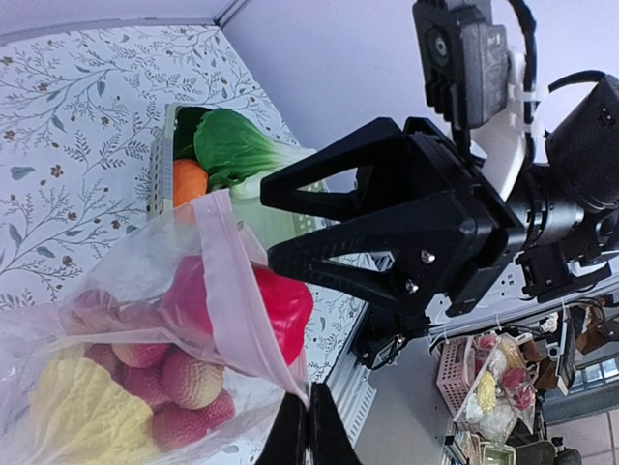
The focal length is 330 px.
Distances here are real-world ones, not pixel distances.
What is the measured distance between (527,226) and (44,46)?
59.3cm

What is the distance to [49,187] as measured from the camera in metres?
0.298

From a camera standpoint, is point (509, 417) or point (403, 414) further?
point (509, 417)

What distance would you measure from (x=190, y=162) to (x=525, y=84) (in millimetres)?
354

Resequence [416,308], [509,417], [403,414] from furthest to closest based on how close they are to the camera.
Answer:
[509,417], [403,414], [416,308]

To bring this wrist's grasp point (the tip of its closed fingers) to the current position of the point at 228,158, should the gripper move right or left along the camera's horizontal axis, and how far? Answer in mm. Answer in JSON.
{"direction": "left", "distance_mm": 96}

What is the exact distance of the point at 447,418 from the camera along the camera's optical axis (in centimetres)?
77.5

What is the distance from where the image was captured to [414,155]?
156 millimetres

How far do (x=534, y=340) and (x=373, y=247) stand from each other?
2.922 ft

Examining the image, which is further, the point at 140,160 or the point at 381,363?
the point at 381,363

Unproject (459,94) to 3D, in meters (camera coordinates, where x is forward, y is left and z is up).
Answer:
(0.112, -0.060, 0.052)

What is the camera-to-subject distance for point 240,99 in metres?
0.617

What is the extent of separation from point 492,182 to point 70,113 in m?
0.466

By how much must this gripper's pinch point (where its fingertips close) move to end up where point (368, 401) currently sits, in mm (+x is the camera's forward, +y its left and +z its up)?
(471, -119, -279)

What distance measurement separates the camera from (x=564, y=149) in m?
0.138

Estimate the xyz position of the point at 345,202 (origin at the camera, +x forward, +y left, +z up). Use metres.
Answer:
(0.190, -0.023, 0.015)

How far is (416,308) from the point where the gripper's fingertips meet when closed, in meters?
0.077

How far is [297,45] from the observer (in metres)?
0.667

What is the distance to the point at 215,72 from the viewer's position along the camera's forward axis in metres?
0.590

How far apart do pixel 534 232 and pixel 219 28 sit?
76.6 centimetres

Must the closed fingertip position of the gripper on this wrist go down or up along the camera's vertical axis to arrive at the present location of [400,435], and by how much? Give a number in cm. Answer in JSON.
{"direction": "down", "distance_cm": 39.6}

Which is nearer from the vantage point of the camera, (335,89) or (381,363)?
(381,363)

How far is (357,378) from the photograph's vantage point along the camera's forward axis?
22.34 inches

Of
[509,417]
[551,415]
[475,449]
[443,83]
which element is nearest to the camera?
[443,83]

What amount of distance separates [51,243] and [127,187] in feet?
0.414

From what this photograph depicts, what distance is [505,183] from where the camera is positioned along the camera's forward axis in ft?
0.459

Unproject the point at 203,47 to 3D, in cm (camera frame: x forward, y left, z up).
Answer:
(59.0, 21.2, 37.2)
